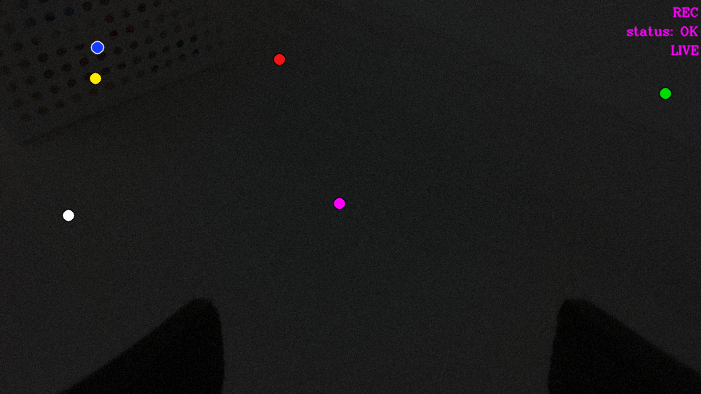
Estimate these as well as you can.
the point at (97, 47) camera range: 20.5 inches.
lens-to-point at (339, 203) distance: 19.2 inches.
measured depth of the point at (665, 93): 21.4 inches.
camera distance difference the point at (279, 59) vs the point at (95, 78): 4.5 inches.
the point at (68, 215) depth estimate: 18.6 inches.
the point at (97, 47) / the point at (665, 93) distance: 21.0 inches.
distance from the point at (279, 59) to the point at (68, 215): 11.4 inches.
